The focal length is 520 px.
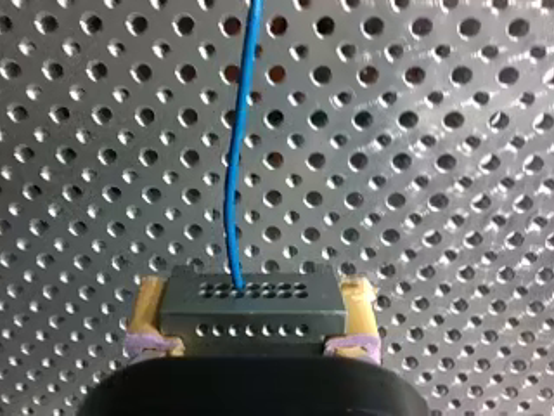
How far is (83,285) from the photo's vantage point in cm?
28.6

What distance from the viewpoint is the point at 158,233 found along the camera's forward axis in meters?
0.279

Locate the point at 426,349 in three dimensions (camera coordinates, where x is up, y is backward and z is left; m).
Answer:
(-0.083, -0.311, -0.088)

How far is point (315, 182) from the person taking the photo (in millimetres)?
263

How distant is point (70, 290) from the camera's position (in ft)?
0.944

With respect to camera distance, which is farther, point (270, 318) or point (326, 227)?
point (326, 227)

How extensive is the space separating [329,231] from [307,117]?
0.203ft

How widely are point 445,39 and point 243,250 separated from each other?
14.0cm

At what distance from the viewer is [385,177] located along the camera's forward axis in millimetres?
262

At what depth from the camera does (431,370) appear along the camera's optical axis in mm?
313

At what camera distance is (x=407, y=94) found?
245 mm

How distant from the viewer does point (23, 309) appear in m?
0.293

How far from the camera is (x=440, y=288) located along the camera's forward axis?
29.4cm

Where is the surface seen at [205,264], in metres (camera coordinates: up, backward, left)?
(-0.031, -0.282, 0.039)

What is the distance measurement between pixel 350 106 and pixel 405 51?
33 mm

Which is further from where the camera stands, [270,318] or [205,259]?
[205,259]

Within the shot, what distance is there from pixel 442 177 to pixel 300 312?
17.9 centimetres

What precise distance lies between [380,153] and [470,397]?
0.169 metres

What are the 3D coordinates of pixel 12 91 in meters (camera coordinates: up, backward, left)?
(0.056, -0.244, 0.125)

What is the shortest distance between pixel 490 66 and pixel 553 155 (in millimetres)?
55
